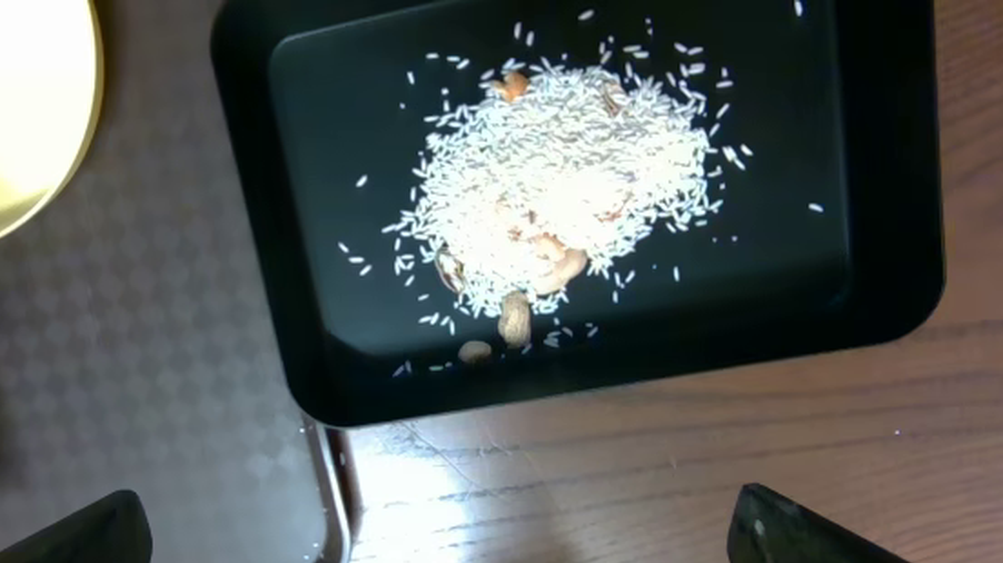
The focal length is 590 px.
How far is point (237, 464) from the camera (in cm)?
31.0
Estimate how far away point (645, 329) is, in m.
0.280
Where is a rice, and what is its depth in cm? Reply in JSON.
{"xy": [569, 173], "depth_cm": 26.7}
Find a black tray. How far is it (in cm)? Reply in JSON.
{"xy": [878, 218], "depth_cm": 25.4}
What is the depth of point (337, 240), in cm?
28.3
